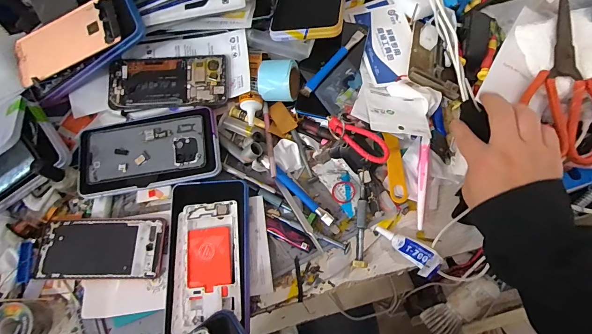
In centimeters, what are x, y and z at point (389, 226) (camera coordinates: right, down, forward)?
(12.3, 7.8, 41.8)

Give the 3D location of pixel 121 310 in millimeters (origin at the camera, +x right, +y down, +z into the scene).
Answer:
(-215, 175, 391)

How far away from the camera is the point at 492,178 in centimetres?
32.1

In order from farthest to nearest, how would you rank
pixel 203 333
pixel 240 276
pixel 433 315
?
1. pixel 433 315
2. pixel 240 276
3. pixel 203 333

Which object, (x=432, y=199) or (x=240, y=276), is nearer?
(x=240, y=276)

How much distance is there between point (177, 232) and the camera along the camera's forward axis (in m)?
0.40

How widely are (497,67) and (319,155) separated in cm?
24.6

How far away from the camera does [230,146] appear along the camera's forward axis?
44.4 cm

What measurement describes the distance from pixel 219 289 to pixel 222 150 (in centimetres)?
18.1

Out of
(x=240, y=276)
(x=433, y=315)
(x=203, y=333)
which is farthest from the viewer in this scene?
(x=433, y=315)

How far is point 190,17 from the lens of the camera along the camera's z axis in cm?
43.5

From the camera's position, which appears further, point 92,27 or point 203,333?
point 92,27

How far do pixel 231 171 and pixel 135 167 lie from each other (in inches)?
4.97

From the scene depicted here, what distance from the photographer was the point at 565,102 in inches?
15.24

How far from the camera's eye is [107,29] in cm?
41.8

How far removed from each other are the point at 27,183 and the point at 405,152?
0.51 metres

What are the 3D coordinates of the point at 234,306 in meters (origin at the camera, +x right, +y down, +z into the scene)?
(-0.072, 0.162, 0.370)

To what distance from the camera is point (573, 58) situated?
1.263 ft

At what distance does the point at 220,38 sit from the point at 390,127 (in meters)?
0.28

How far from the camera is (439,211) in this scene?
0.42 meters

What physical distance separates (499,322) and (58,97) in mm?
708

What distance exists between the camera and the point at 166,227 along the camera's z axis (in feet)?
1.35
